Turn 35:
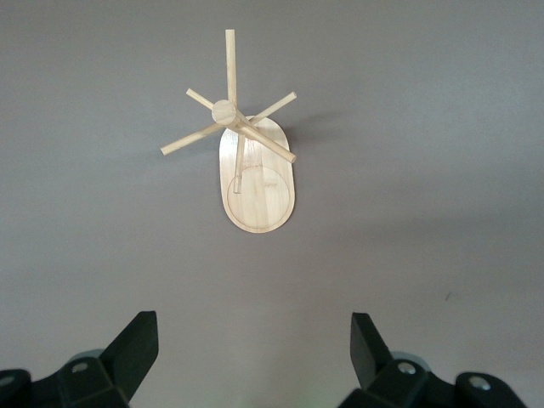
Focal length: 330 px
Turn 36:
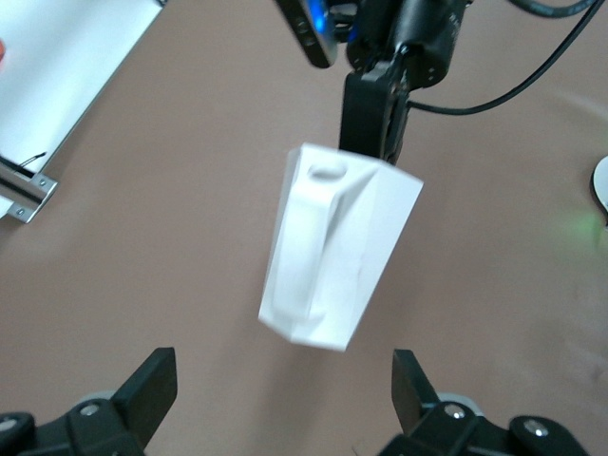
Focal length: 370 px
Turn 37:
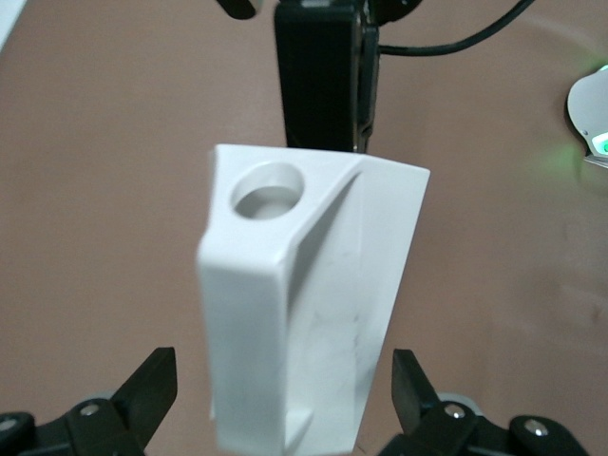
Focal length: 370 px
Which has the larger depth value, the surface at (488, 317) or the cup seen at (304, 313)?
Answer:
surface at (488, 317)
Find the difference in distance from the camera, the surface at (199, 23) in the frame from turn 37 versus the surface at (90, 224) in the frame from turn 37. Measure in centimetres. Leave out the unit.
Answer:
8.2
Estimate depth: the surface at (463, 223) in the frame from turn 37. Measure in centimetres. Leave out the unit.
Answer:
61.2
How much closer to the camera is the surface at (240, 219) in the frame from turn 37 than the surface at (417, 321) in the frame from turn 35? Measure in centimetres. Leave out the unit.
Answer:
54.6
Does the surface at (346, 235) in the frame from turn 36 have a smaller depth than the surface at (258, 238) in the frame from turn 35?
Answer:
Yes.
